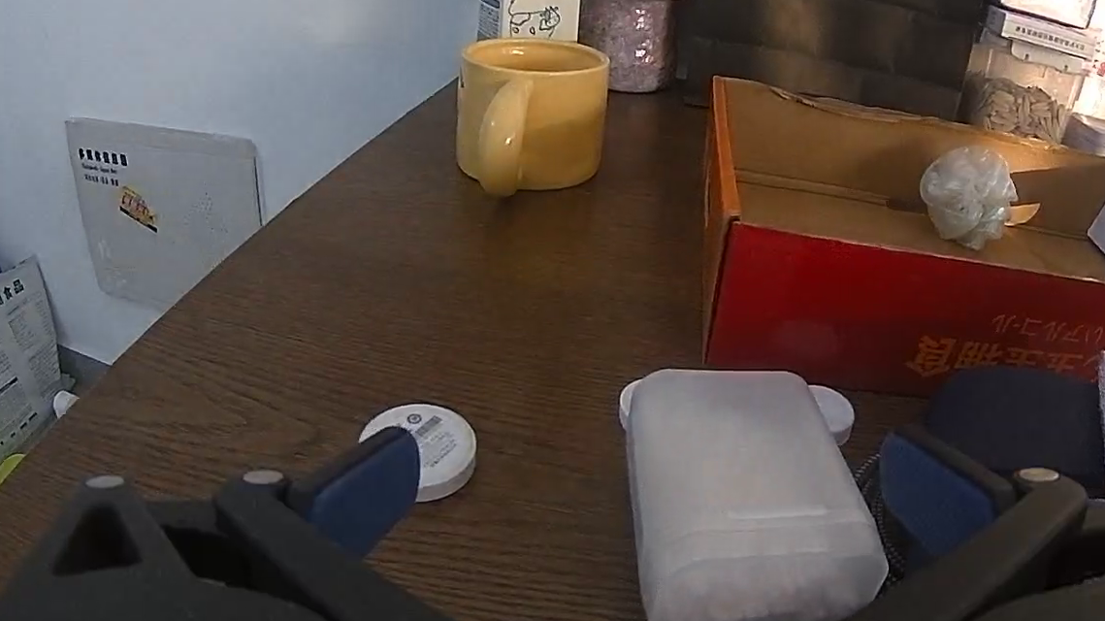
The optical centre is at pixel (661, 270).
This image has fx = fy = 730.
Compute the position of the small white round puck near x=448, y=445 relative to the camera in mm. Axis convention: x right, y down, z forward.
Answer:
(-69, 64, 234)
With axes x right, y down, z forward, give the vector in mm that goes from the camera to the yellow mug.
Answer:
(-69, -88, 398)
